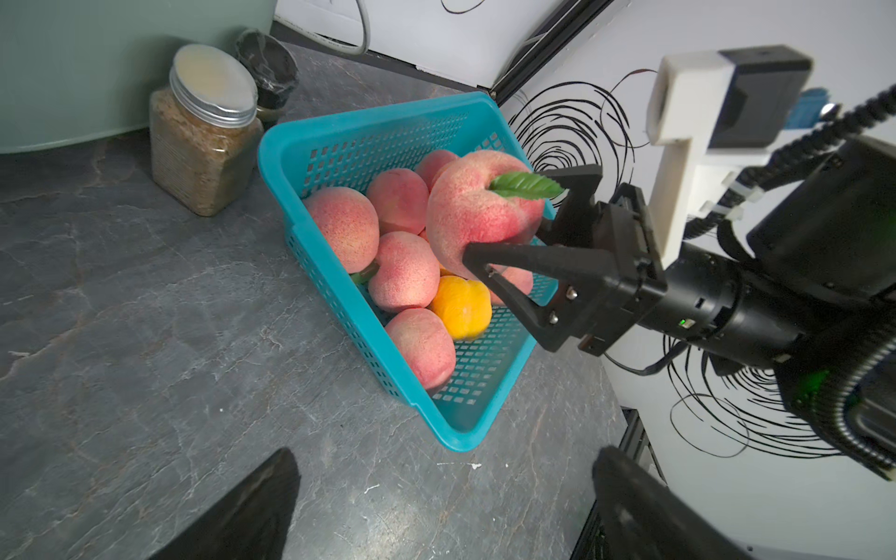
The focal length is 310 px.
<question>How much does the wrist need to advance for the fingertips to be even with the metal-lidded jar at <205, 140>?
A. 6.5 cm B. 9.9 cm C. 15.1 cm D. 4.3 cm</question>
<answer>C</answer>
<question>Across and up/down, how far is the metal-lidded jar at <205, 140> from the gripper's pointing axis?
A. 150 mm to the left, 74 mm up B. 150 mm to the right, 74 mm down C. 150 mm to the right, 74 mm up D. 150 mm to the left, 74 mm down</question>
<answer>A</answer>
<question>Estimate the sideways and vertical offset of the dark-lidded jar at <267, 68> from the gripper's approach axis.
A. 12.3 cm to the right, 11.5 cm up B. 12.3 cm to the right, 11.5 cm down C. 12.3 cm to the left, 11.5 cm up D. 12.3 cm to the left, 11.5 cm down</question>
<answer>C</answer>
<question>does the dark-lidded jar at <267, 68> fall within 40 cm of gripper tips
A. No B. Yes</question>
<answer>B</answer>
